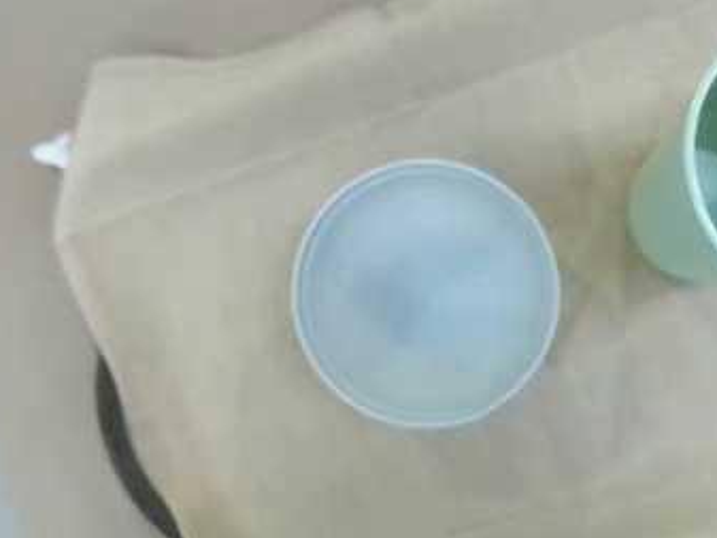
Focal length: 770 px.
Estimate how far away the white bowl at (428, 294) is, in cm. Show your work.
True size ≈ 12.2 cm
Edges: (426, 160), (426, 428)
Apparent size = 428 − 160 = 268 px
Distance from the camera = focal length × true size ÷ apparent size = 770 × 12.2 ÷ 268 = 35.1 cm
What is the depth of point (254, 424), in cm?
37.0
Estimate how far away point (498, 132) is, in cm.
35.9
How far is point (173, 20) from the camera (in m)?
0.358
